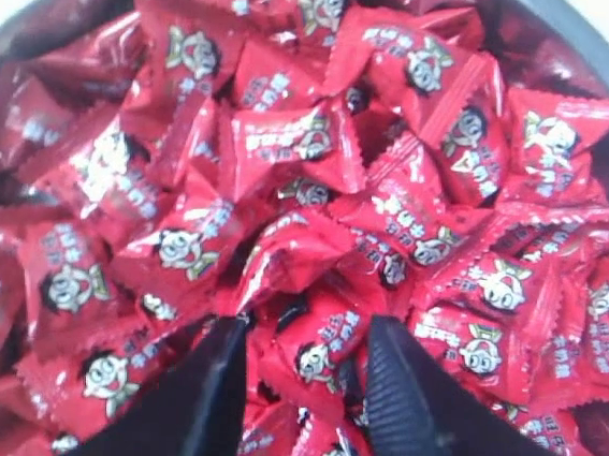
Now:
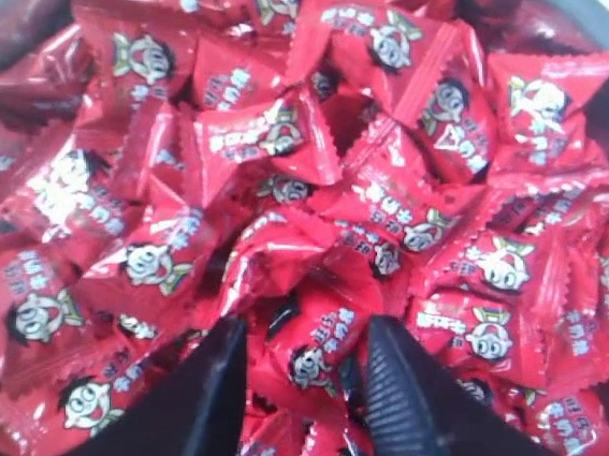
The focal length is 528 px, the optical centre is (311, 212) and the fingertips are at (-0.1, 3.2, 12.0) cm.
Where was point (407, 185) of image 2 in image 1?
[423, 201]
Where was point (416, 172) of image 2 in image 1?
[432, 190]
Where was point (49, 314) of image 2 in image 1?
[80, 287]
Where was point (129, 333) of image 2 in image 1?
[150, 313]
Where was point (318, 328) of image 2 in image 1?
[325, 327]
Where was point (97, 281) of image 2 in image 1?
[130, 260]
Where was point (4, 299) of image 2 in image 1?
[41, 268]
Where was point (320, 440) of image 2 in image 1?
[316, 433]
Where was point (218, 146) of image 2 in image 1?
[254, 145]
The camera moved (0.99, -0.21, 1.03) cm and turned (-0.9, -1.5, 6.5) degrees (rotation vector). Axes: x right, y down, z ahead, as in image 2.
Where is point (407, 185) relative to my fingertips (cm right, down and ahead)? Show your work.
Match in image 1: (423, 201)
Lens distortion: small
Without the rotation = (423, 201) rotated by (0.9, 1.5, -6.5) degrees = (435, 179)
Parallax in x = 435 − 407 = 28 px
Pixels from centre = 435 − 311 = 124 px
Depth = (focal length × move right − pixels from centre × move ahead) ÷ parallax = (528 × 0.99 − 124 × 1.03) ÷ 28 = (522.72 − 127.72) ÷ 28 = 395 ÷ 28 = 14.1 cm
Right of the camera = (x − centre x) × depth ÷ focal length = (407 − 311) × 14.1 ÷ 528 = 2.6 cm
Down from the camera = (y − centre y) × depth ÷ focal length = (185 − 212) × 14.1 ÷ 528 = -0.7 cm
Offset = (right, down, depth) − fingertips = (2.6, -0.7, 14.1) − (-0.1, 3.2, 12.0) = (2.7, -3.9, 2.1) cm
Would the fingertips close on that exact spot? no
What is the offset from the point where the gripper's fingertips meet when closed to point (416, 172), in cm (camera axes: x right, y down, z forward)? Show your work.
Match in image 1: (432, 190)
Lens distortion: small
Without the rotation = (432, 190) rotated by (0.9, 1.5, -6.5) degrees = (443, 167)
Parallax in x = 443 − 416 = 27 px
Pixels from centre = 443 − 311 = 132 px
Depth = (focal length × move right − pixels from centre × move ahead) ÷ parallax = (528 × 0.99 − 132 × 1.03) ÷ 27 = (522.72 − 135.96) ÷ 27 = 386.76 ÷ 27 = 14.3 cm
Right of the camera = (x − centre x) × depth ÷ focal length = (416 − 311) × 14.3 ÷ 528 = 2.8 cm
Down from the camera = (y − centre y) × depth ÷ focal length = (172 − 212) × 14.3 ÷ 528 = -1.1 cm
Offset = (right, down, depth) − fingertips = (2.8, -1.1, 14.3) − (-0.1, 3.2, 12.0) = (2.9, -4.3, 2.3) cm
Would the fingertips close on that exact spot? no
